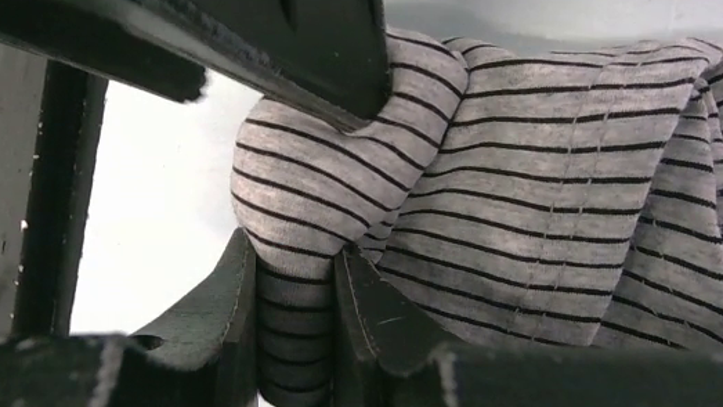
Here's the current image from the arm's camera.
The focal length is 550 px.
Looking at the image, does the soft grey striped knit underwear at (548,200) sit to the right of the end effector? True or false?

True

